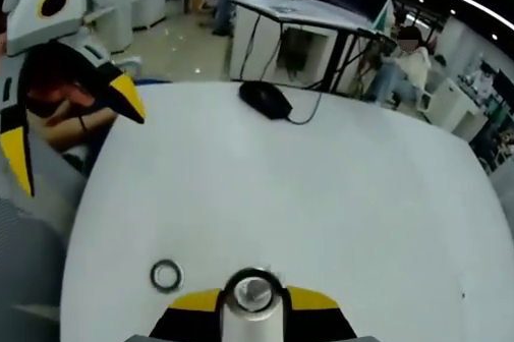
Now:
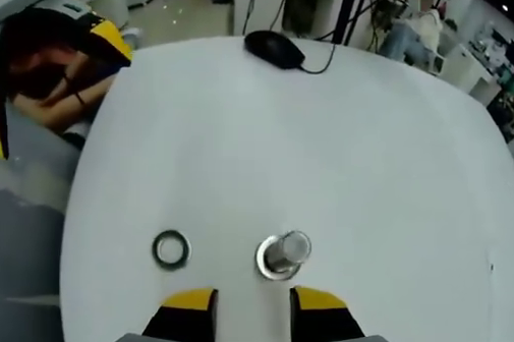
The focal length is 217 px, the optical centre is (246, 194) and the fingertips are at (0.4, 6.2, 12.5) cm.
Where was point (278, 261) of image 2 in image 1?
[255, 290]
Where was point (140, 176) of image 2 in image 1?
[141, 211]
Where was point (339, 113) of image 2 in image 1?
[319, 163]
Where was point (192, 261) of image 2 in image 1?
[184, 286]
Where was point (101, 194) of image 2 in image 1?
[105, 222]
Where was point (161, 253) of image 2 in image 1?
[157, 278]
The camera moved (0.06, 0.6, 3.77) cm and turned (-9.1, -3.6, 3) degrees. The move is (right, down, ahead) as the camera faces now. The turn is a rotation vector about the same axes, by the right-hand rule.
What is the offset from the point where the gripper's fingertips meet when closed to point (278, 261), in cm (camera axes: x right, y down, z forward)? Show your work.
Same point in image 1: (255, 290)
Lens distortion: too large to triangulate
Depth: about 13.3 cm
Right of the camera: about 2.1 cm
Down from the camera: about 4.2 cm
From the fingertips = (right, down, depth) - fingertips = (2.1, 4.2, 13.3) - (0.4, 6.2, 12.5) = (1.7, -2.0, 0.8) cm
Between the fingers? no
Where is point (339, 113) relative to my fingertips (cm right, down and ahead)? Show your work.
Same point in image 1: (319, 163)
Lens distortion: too large to triangulate
Depth: about 24.9 cm
Right of the camera: about 12.1 cm
Down from the camera: about -10.6 cm
From the fingertips = (right, down, depth) - fingertips = (12.1, -10.6, 24.9) - (0.4, 6.2, 12.5) = (11.7, -16.8, 12.4) cm
Between the fingers? no
